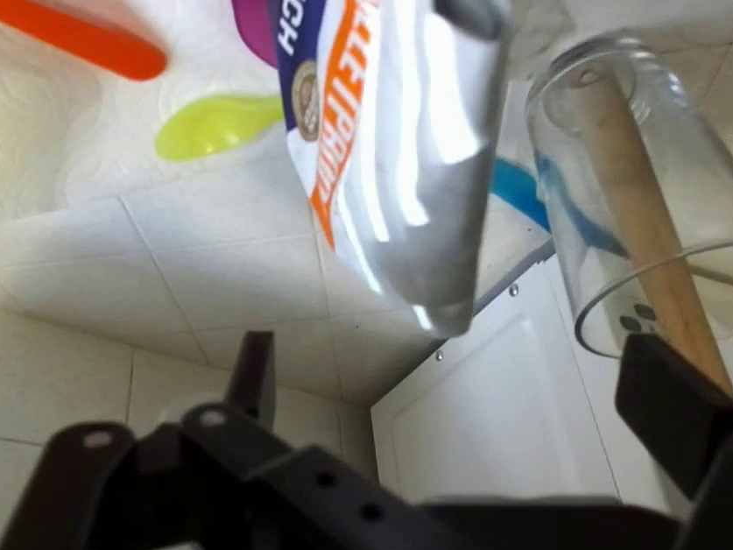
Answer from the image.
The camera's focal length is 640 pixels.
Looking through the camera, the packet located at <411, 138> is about 12.4 centimetres away.
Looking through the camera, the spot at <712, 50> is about 32.3 centimetres away.
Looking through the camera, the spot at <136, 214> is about 37.1 centimetres away.
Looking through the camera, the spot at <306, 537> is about 8.5 centimetres away.
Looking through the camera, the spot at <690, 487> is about 13.5 centimetres away.
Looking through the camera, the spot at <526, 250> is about 43.9 centimetres away.
